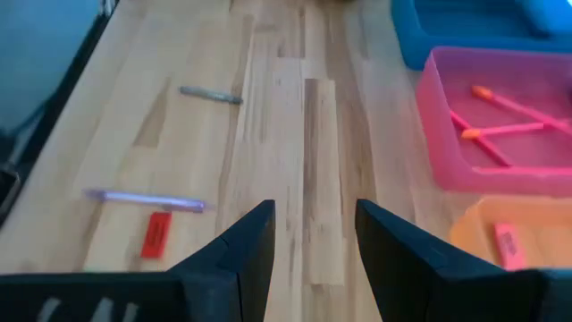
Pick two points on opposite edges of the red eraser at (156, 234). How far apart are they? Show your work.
Physical span ≈ 4.8 cm
Opposite edges: (150, 257), (163, 211)
Span in pixels = √((163 − 150)² + (257 − 211)²) = 48 px
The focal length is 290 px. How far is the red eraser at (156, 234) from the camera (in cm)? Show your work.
Distance = focal length × physical span ÷ span in pixels = 290 × 4.8 ÷ 48 = 29.0 cm
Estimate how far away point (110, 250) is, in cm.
29.3
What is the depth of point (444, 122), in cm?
33.5
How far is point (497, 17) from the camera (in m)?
0.527
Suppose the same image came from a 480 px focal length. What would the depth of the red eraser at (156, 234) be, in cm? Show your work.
Distance = focal length × physical span ÷ span in pixels = 480 × 4.8 ÷ 48 = 48.0 cm
